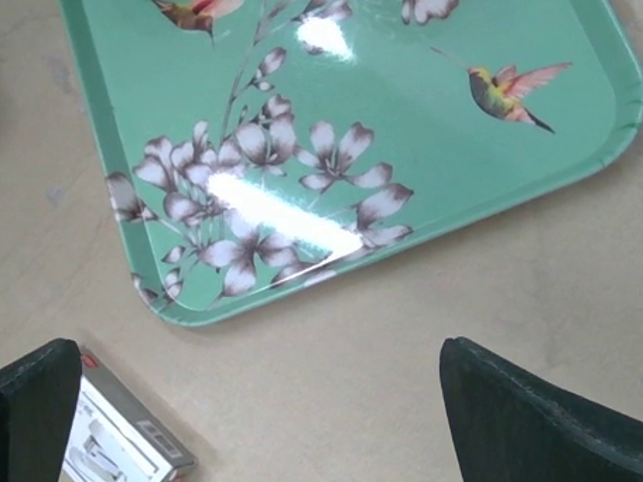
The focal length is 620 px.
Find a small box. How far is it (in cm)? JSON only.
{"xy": [127, 464], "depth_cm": 36.3}
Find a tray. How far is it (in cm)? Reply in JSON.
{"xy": [318, 134], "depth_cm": 37.6}
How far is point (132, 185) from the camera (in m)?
0.417
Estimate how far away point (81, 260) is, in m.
0.432
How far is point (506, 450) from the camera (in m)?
0.110
